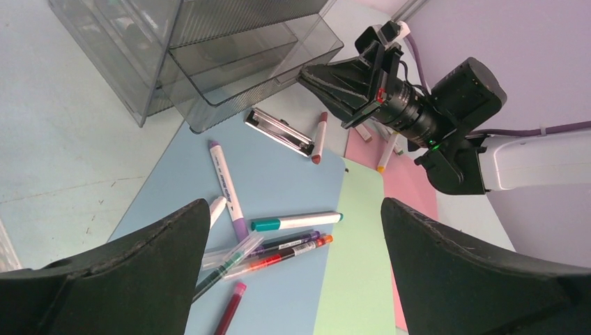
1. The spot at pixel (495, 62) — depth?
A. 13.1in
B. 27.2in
B
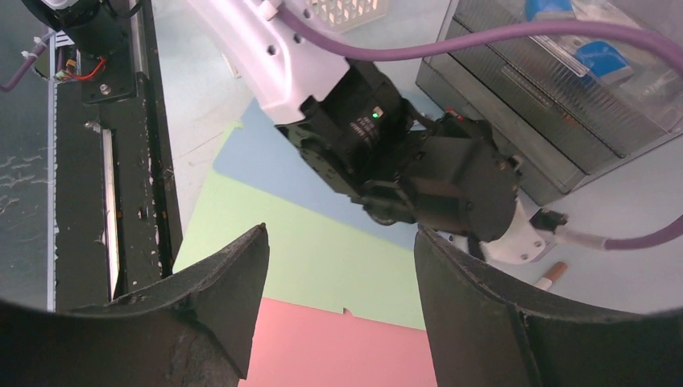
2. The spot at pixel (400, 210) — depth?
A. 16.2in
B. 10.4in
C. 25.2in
B
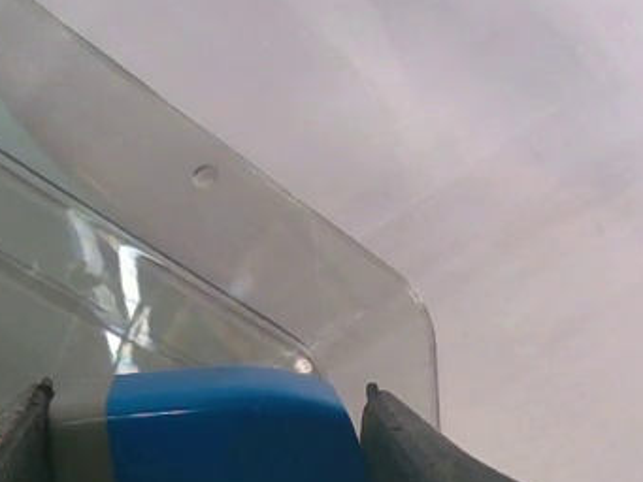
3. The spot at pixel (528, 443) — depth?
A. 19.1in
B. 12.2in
A
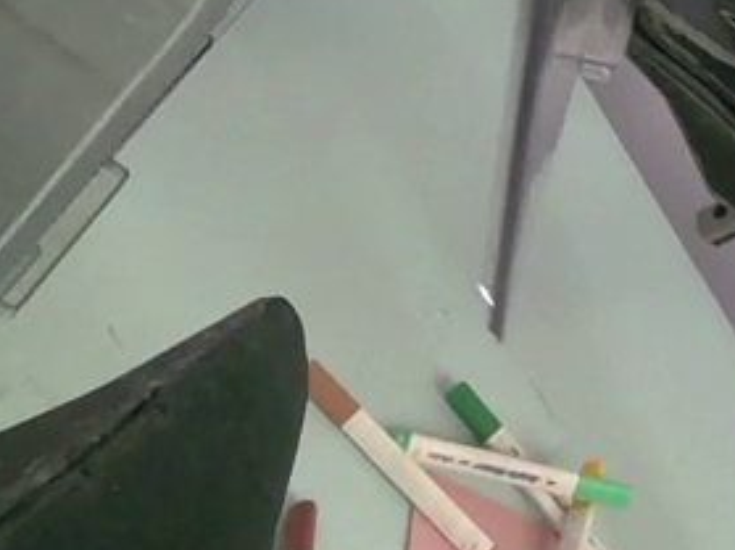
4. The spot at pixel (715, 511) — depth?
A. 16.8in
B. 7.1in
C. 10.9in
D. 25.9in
D
